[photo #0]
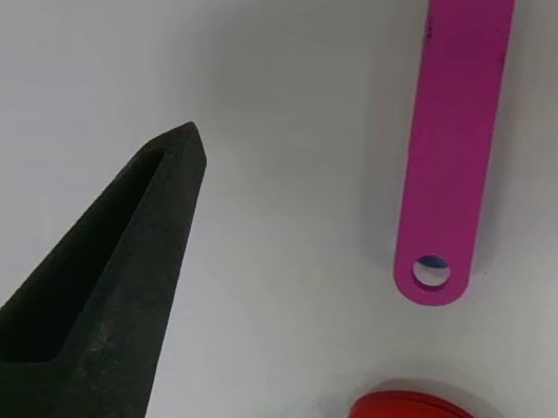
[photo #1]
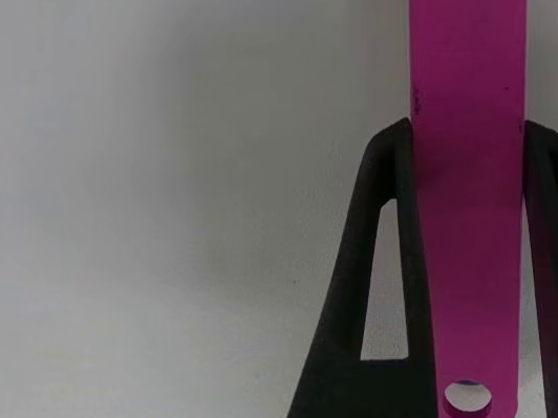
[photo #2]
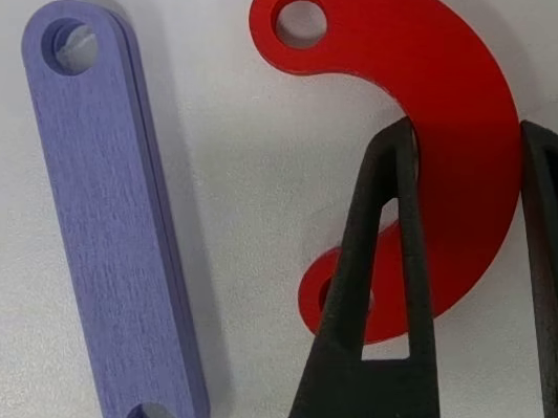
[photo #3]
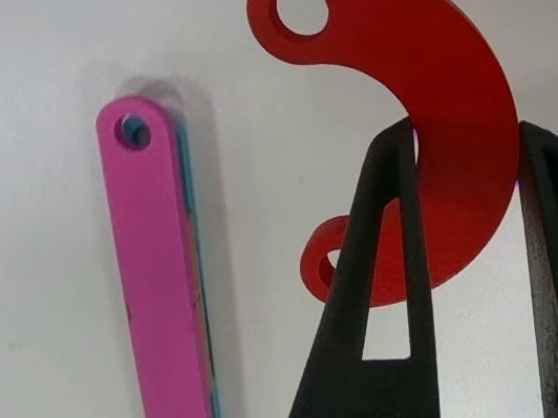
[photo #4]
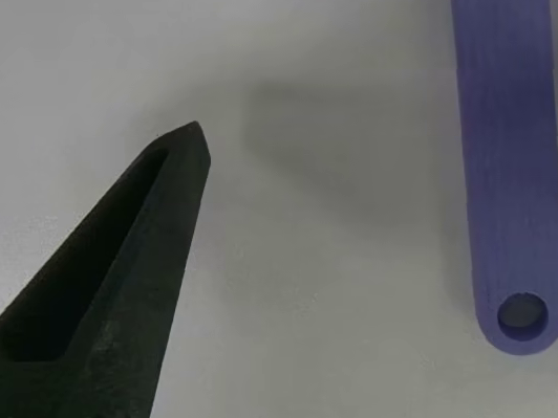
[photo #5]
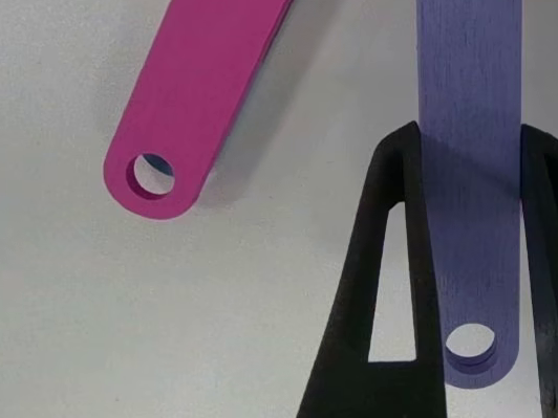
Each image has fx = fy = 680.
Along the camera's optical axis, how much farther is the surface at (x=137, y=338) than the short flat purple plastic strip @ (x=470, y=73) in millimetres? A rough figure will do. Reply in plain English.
59 millimeters behind.
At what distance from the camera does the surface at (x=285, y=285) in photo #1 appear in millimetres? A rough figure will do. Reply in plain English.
The camera is 145 millimeters from the surface at (x=285, y=285) in photo #1.
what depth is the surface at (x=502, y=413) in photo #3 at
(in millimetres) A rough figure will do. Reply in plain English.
202 millimeters.
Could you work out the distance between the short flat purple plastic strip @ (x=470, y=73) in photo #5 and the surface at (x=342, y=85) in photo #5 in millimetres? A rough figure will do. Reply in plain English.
Around 37 millimeters, point to point.
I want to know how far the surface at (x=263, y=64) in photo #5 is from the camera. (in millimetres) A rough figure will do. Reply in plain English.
144 millimeters.
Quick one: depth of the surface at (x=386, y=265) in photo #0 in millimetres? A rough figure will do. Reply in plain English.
Close to 184 millimeters.
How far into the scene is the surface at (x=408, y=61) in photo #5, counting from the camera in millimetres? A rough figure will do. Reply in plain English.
139 millimeters.
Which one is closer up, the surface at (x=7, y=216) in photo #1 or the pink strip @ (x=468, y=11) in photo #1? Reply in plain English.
It's the pink strip @ (x=468, y=11) in photo #1.
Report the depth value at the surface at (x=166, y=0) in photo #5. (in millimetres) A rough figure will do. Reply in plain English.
Maybe 144 millimeters.
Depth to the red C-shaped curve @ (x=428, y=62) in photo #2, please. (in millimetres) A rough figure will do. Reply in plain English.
That's 111 millimeters.
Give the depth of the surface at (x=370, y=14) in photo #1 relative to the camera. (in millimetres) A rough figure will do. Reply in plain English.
Roughly 124 millimeters.
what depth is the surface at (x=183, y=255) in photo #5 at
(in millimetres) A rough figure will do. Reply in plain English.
Around 161 millimeters.
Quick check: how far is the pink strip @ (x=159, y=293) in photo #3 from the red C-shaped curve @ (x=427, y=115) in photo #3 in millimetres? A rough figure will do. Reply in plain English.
Straight line: 110 millimeters.
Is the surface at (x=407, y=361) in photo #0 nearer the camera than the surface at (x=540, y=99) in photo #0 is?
no
